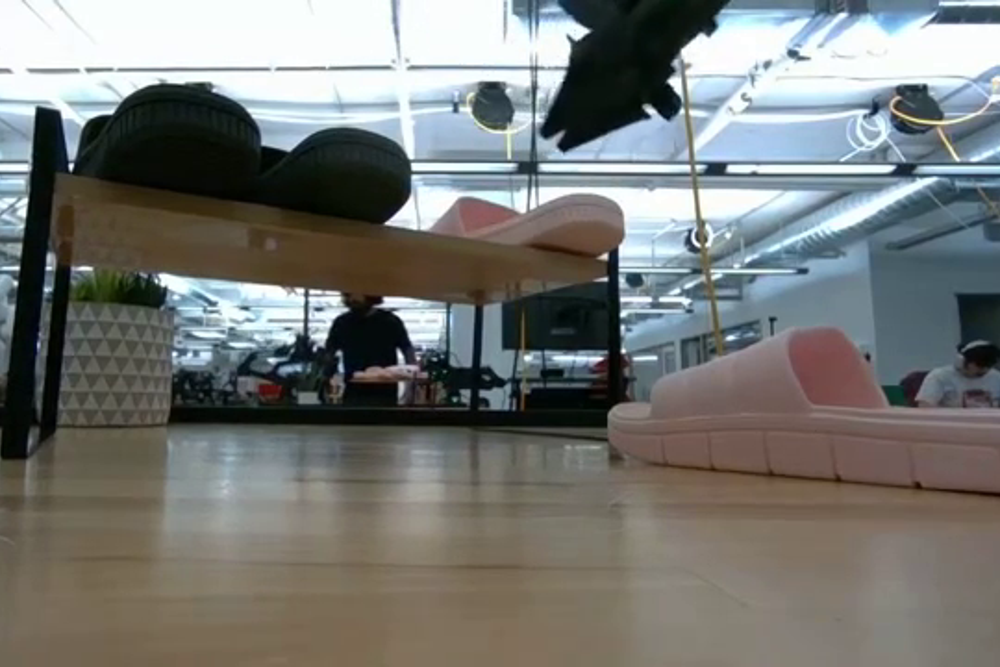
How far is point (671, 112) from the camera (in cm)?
53.3
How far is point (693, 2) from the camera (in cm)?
43.6
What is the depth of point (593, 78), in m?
0.470
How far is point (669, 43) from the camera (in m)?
0.456
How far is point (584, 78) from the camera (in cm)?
47.4
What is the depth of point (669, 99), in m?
0.519
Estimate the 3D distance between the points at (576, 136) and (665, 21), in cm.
11.0
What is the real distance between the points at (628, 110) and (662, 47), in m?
0.064
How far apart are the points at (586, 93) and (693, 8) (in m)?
0.092
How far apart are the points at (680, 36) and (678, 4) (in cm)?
2.2
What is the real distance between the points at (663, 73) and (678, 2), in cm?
5.2
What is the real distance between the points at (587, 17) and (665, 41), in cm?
8.5
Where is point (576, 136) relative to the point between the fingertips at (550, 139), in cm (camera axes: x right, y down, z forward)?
2.4, -0.5, 0.5
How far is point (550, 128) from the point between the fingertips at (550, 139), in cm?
2.5
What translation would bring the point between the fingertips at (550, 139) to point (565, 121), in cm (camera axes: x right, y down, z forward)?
0.5, -0.5, -3.3
